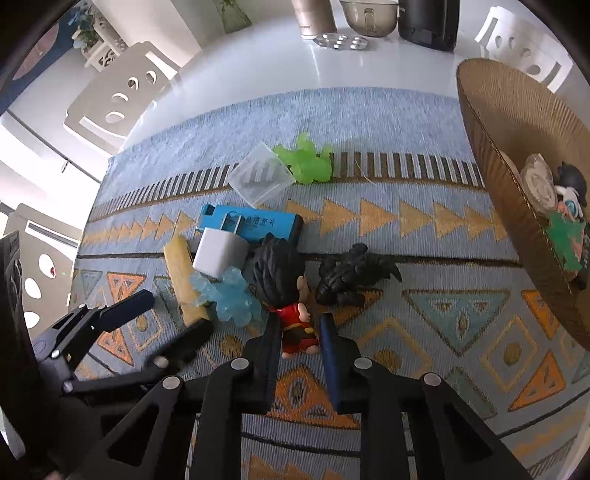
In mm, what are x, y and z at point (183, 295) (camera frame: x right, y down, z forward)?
(-79, 24, 143)

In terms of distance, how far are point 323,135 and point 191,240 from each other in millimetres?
140

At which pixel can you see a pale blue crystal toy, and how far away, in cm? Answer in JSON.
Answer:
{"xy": [232, 295], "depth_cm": 12.9}

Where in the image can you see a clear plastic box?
[261,177]

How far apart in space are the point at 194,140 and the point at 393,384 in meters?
0.279

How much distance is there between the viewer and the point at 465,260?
0.387 ft

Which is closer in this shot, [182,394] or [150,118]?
[182,394]

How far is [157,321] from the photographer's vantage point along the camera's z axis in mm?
159

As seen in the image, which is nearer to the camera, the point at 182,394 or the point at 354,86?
the point at 182,394

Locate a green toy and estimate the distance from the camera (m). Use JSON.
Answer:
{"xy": [305, 159], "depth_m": 0.146}

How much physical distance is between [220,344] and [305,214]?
106 millimetres

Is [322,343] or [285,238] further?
[285,238]

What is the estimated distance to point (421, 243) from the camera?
0.423 ft

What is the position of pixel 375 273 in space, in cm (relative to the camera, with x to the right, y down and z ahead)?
(4.2, 0.7, 11.8)

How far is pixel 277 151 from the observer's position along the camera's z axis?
148 mm

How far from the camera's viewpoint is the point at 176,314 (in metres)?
0.156

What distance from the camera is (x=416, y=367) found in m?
0.109

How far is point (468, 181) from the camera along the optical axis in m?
0.130

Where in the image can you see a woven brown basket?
[493, 122]

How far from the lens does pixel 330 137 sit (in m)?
0.169

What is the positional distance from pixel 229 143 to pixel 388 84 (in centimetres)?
18.5
